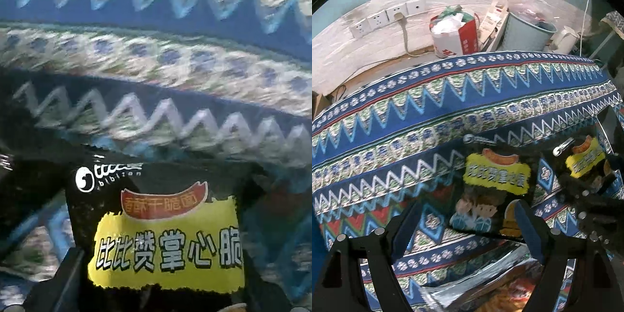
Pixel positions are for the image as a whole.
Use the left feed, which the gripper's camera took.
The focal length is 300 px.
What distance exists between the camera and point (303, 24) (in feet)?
0.478

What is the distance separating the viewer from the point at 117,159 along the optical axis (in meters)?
0.111

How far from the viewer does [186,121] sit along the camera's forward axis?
0.143 metres

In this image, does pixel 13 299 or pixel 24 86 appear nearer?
pixel 13 299

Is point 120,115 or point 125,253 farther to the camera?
point 120,115

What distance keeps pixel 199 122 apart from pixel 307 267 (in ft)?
0.292

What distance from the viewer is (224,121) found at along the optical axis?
14.3 cm

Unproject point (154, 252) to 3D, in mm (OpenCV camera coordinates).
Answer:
(0, 29, 88)

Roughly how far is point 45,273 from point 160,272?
0.220 ft

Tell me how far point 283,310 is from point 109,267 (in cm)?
5.5

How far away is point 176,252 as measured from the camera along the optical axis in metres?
0.087

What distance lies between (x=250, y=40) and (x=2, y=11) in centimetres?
14.7

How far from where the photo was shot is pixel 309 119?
0.144m

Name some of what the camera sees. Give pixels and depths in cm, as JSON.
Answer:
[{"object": "yellow label", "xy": [165, 250], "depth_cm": 8.8}]

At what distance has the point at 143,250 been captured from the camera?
89mm

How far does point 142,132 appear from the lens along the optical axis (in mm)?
142

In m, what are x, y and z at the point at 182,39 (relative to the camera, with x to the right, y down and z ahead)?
(0.013, -0.061, 0.149)

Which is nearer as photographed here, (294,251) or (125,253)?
(125,253)
